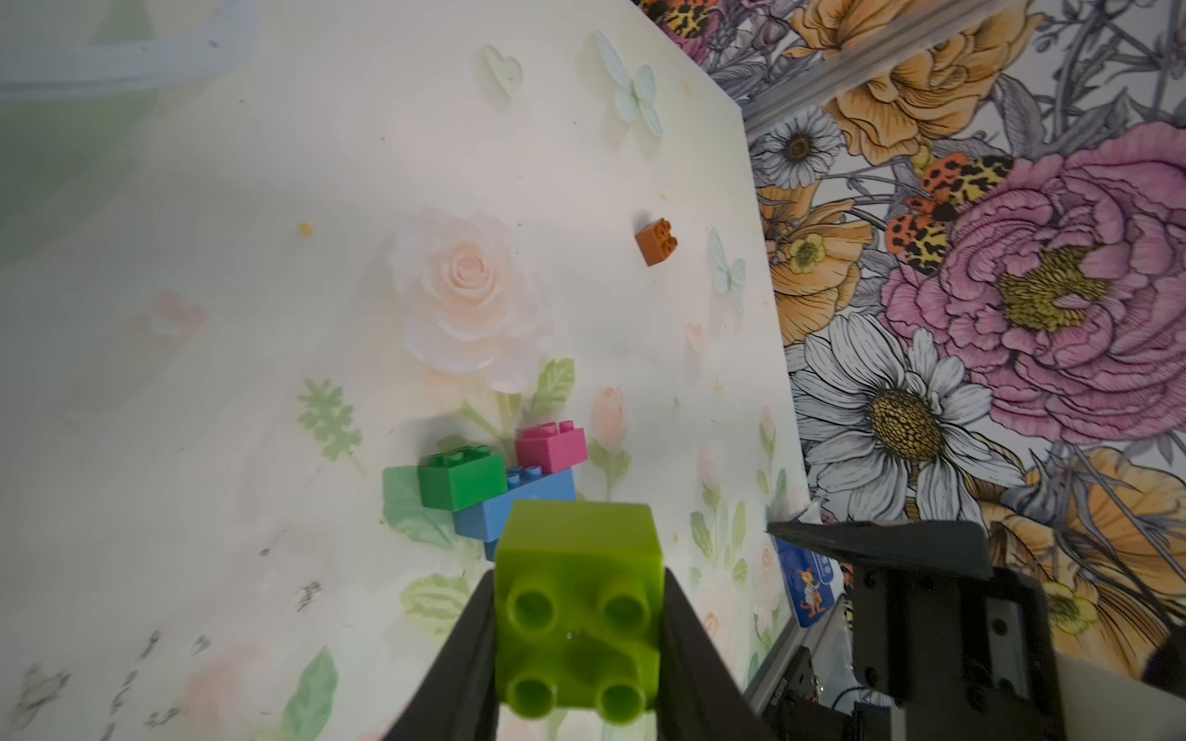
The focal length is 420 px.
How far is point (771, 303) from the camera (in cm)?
65.7
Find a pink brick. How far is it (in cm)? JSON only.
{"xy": [550, 446], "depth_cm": 24.5}
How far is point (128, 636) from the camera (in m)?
0.139
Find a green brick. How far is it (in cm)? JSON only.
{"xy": [578, 564], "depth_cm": 7.1}
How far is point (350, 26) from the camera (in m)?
0.231
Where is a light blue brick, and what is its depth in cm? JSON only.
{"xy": [479, 523], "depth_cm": 21.0}
